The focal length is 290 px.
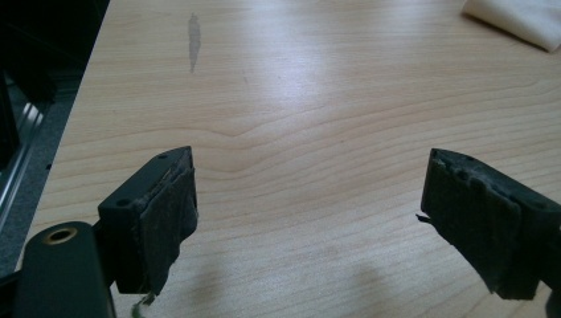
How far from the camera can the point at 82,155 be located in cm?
14.5

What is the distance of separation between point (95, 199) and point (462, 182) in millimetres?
142

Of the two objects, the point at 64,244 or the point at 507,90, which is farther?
the point at 507,90

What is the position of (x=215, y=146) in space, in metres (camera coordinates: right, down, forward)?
(-0.035, -0.007, 0.152)

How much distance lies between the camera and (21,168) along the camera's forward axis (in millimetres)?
936

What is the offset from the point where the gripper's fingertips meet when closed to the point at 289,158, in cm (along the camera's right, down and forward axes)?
(-0.5, -0.8, 3.6)

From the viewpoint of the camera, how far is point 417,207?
0.134 m

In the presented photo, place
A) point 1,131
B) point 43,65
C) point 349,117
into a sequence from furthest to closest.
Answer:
point 43,65
point 1,131
point 349,117

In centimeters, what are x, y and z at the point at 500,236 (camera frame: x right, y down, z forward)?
(5.2, 1.8, 6.7)

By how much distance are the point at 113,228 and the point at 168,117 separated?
4.44 inches

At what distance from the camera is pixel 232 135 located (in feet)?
0.519

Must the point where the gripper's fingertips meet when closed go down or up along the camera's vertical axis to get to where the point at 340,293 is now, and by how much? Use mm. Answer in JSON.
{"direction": "down", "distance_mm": 43}

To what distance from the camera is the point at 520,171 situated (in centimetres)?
15.0

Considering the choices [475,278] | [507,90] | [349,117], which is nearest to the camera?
[475,278]

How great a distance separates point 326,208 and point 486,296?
0.069m

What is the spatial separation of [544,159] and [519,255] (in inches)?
5.18

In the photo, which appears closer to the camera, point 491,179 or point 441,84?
point 491,179

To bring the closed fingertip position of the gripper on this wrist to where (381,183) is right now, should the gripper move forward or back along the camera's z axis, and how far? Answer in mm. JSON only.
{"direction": "forward", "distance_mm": 28}

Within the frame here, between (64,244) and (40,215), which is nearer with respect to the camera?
(64,244)

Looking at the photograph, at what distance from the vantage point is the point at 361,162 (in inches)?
5.89

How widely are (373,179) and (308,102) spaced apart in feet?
0.213

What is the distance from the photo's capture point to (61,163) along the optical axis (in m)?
0.141

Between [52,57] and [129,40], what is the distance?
1.154 meters

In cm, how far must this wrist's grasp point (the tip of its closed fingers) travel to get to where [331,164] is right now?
3.8

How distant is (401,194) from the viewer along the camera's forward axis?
138 millimetres

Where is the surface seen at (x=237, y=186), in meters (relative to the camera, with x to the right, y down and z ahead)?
(-0.021, 0.013, 0.137)

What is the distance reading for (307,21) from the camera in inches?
9.84
